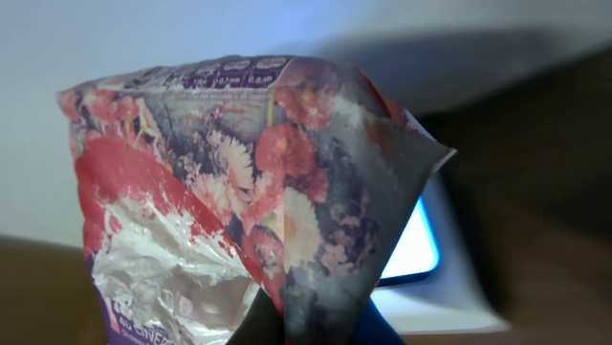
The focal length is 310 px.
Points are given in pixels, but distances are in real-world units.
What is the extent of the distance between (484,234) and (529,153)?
0.061 m

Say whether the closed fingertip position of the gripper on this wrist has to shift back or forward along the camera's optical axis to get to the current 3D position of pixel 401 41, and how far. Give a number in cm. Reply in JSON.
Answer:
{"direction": "forward", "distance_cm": 8.0}

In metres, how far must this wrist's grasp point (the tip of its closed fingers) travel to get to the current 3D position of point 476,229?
0.166

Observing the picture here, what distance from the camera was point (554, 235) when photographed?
0.181m

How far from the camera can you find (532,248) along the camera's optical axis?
18.6cm

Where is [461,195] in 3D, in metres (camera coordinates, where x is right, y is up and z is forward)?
(0.116, -0.018, 0.226)

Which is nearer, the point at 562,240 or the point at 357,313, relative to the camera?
the point at 357,313

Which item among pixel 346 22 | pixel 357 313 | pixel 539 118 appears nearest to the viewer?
pixel 357 313

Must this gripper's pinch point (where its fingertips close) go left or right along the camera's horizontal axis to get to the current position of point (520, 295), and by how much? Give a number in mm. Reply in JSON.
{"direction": "right", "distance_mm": 129}

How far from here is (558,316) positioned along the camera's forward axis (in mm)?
168

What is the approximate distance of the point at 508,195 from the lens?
0.205m

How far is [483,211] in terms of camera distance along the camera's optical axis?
212 millimetres

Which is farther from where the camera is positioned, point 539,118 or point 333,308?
point 539,118

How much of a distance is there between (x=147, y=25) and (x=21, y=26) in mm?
80

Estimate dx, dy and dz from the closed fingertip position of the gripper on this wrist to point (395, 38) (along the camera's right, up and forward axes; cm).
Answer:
(5.2, 10.9, 7.7)

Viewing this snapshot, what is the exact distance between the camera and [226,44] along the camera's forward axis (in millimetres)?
177

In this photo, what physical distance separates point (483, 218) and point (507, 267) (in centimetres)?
3.4

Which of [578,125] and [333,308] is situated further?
[578,125]

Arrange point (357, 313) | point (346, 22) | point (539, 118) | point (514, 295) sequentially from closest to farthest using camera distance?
point (357, 313), point (346, 22), point (514, 295), point (539, 118)

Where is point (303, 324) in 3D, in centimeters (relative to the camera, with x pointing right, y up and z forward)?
(0.0, -2.9, 5.8)

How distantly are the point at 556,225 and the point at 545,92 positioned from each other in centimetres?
9.2

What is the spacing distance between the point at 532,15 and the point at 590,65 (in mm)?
72

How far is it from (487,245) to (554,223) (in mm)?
39

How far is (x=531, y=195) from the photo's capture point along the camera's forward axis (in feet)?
0.643

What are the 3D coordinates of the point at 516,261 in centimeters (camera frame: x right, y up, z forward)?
(13.2, -5.5, 18.9)

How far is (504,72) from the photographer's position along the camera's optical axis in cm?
20.7

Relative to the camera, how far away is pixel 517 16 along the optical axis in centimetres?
16.5
